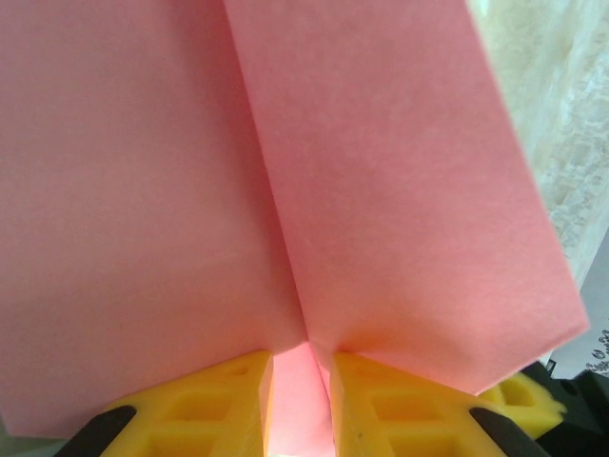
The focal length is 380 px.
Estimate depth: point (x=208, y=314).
Around 7.2 cm.
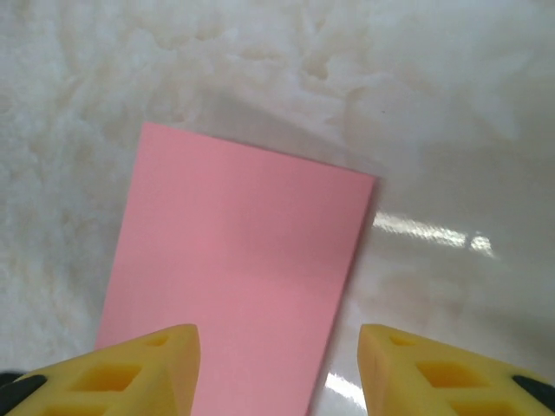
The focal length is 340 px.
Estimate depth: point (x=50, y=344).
Around 27.0 cm.
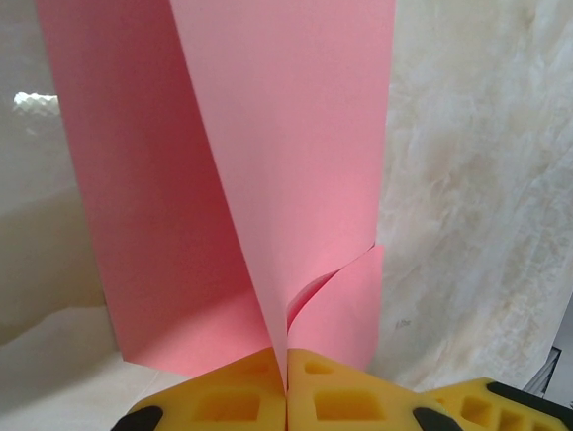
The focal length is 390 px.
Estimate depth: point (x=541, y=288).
Around 37.1 cm.
